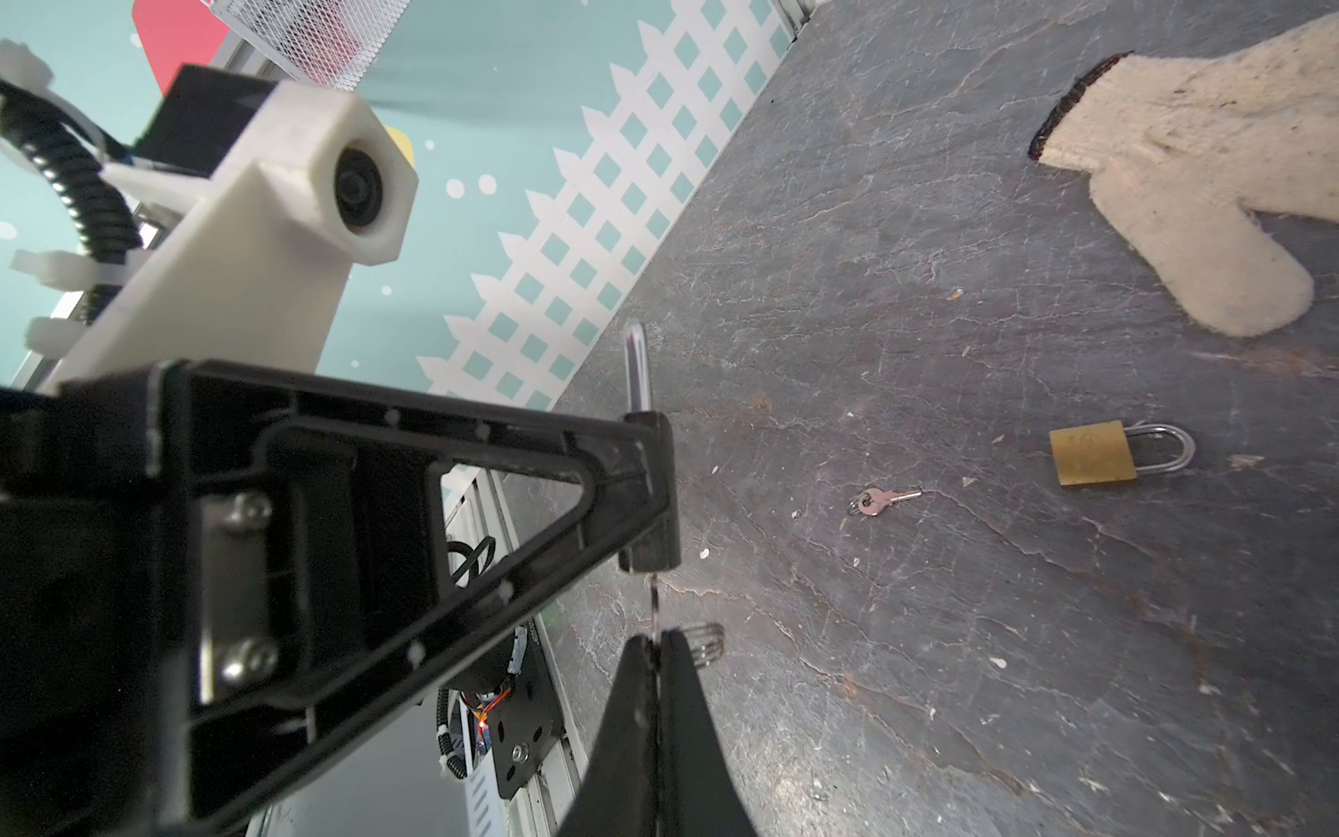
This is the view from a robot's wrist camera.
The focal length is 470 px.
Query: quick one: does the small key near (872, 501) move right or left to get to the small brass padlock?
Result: Right.
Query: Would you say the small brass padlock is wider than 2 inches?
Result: No.
